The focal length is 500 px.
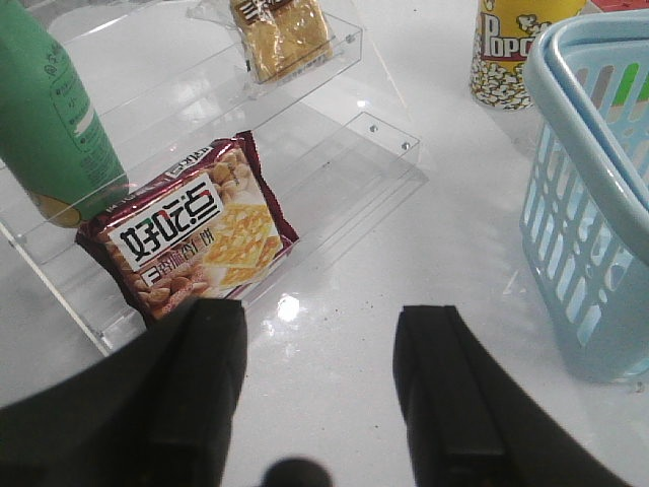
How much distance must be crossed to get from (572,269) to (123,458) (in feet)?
1.154

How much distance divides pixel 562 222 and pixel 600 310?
67 millimetres

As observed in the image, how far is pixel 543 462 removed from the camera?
68 mm

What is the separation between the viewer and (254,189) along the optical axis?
0.396m

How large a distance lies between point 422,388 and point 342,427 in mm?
300

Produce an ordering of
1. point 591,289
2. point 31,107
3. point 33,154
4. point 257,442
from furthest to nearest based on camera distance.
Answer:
point 257,442 → point 591,289 → point 33,154 → point 31,107

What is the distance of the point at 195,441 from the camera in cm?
7.5

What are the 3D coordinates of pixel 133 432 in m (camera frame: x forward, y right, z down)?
(0.075, -0.029, 0.032)

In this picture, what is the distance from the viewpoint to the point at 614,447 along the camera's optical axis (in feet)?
1.128

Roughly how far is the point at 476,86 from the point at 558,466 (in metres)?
0.575

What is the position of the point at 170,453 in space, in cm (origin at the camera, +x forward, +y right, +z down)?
(7.5, -2.3, 3.5)

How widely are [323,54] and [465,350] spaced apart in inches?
16.03

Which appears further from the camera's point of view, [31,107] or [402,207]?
[402,207]

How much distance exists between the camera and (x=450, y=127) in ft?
1.872

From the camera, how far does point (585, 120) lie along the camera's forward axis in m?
0.285

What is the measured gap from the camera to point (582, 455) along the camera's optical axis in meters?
0.070

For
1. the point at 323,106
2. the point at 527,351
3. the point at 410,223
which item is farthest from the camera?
the point at 323,106

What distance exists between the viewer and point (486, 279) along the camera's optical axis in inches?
17.19

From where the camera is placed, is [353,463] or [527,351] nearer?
[353,463]

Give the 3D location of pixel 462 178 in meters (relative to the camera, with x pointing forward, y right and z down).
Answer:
(0.518, 0.143, -0.045)

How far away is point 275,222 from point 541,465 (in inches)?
14.58

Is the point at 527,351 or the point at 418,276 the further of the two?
the point at 418,276

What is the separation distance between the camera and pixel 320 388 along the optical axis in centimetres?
38.3
